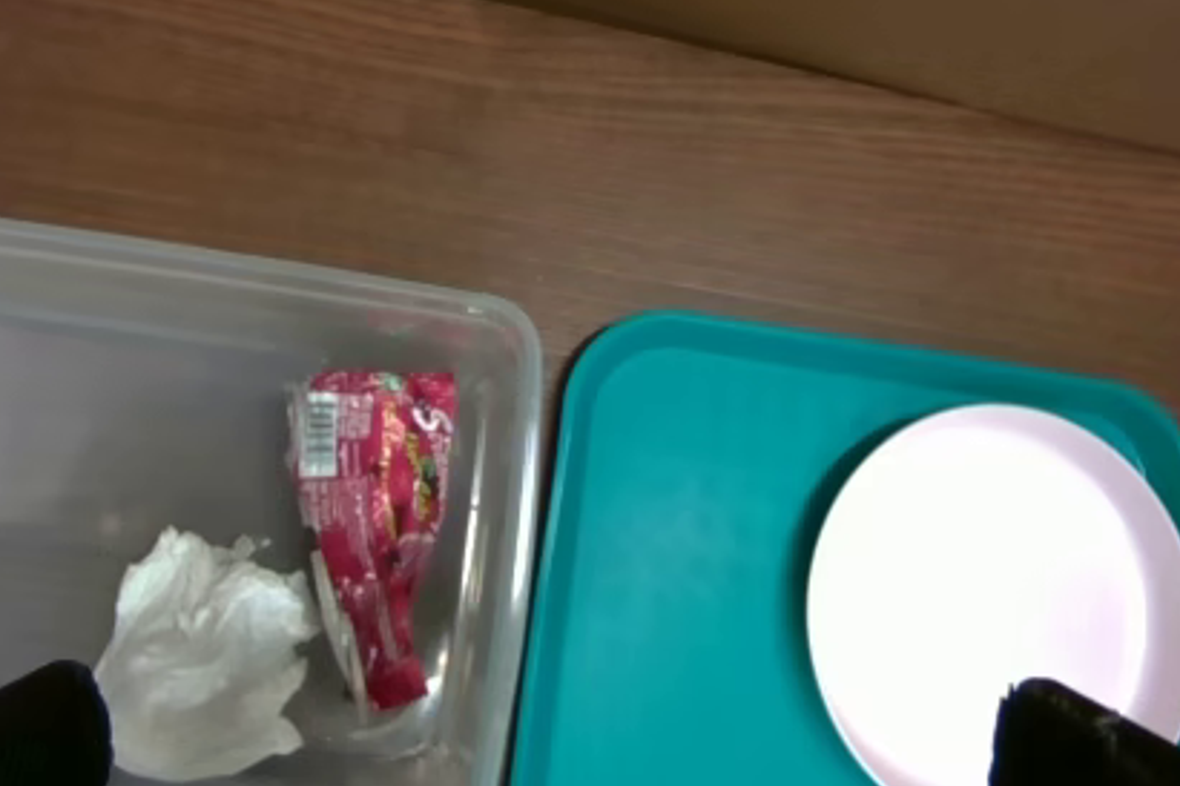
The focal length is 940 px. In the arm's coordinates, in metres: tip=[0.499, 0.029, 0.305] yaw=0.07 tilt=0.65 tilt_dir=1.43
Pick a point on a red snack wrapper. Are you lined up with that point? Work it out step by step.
Red snack wrapper: pixel (368, 417)
Spot straight below the gripper: (436, 594)
Offset right in the image ≈ -0.030 m
Offset up in the image ≈ 0.070 m
Image right, in the arm's axes = (cos(yaw), sin(yaw)) = (cos(0.07), sin(0.07)) = (0.998, 0.070)
Image up, in the arm's axes = (-sin(yaw), cos(yaw)) = (-0.070, 0.998)
Move = offset right × image right + offset up × image up = -0.030 × (0.998, 0.070) + 0.070 × (-0.070, 0.998) = (-0.035, 0.068) m
New position = tip + move = (0.499, 0.029) + (-0.035, 0.068) = (0.464, 0.097) m
Length of the move = √((-0.035)² + 0.068²) = 0.076 m
Lined up (within 0.02 m)? 0.076 ≥ 0.02, so no
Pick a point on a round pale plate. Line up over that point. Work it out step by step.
Round pale plate: pixel (1000, 557)
Spot straight below the gripper: (436, 594)
Offset right in the image ≈ 0.259 m
Offset up in the image ≈ 0.017 m
Image right, in the arm's axes = (cos(yaw), sin(yaw)) = (cos(0.07), sin(0.07)) = (0.998, 0.070)
Image up, in the arm's axes = (-sin(yaw), cos(yaw)) = (-0.070, 0.998)
Move = offset right × image right + offset up × image up = 0.259 × (0.998, 0.070) + 0.017 × (-0.070, 0.998) = (0.257, 0.035) m
New position = tip + move = (0.499, 0.029) + (0.257, 0.035) = (0.756, 0.064) m
Length of the move = √(0.257² + 0.035²) = 0.259 m
Lined up to begin with (within 0.02 m)? 0.259 ≥ 0.02, so no
